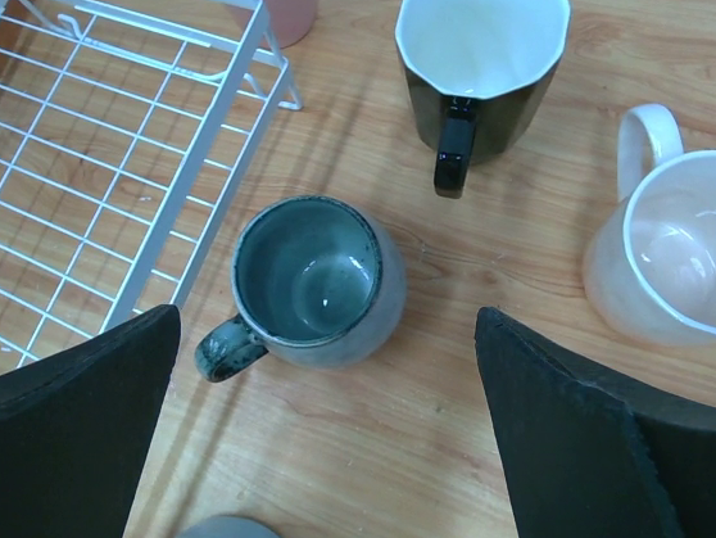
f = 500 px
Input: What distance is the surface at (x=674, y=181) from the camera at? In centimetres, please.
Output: 25.5 centimetres, roughly.
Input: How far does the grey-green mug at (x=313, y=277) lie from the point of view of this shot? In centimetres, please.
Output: I'd say 33.6 centimetres.
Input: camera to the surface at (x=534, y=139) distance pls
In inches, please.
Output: About 13.4 inches from the camera.
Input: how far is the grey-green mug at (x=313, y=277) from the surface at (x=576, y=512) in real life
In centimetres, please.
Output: ~26.0 centimetres
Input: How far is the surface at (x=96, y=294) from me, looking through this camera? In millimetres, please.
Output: Roughly 364 millimetres.
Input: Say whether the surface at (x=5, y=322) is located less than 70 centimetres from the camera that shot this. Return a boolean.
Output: true
